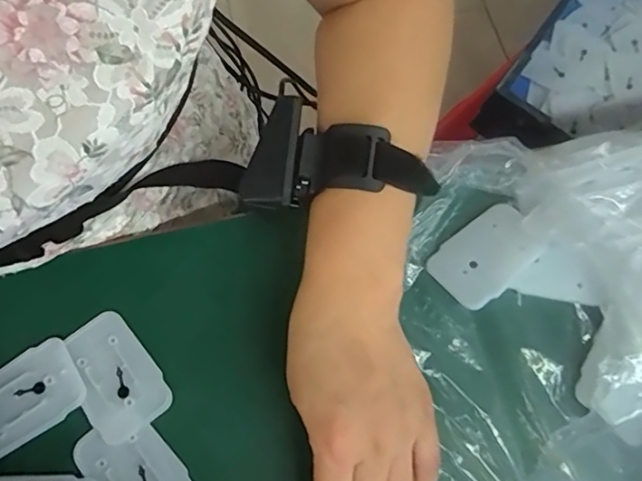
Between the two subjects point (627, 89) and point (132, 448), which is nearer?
point (132, 448)

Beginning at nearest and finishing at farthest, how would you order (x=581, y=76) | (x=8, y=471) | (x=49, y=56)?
(x=49, y=56) → (x=8, y=471) → (x=581, y=76)

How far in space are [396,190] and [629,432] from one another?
0.617 feet

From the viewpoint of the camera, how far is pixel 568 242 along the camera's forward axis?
32.0 cm

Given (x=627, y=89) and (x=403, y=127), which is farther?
(x=627, y=89)

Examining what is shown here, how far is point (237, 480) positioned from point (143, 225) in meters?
0.17

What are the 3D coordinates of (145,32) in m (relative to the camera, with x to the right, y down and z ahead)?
(-0.060, -0.071, 0.173)

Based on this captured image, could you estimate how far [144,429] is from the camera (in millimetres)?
306

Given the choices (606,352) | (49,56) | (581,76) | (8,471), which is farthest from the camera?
(581,76)

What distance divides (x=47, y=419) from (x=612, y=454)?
1.034 feet

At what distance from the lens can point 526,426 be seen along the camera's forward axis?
0.32 metres

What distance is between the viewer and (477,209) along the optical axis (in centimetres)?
35.8

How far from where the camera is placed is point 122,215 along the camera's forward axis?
13.42 inches

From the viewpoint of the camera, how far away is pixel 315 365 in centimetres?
26.7

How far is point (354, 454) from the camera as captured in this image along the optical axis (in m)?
0.26

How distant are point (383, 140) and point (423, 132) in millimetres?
39

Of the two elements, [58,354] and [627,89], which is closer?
[58,354]

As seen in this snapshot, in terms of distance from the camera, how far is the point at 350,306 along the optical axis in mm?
272

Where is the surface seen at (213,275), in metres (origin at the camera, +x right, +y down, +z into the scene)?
(-0.069, 0.021, 0.334)

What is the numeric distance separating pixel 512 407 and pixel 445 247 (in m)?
0.10

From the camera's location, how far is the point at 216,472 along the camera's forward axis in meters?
0.31

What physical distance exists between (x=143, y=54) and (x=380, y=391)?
18.5 cm

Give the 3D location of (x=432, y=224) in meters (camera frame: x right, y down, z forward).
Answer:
(0.068, -0.011, 0.336)
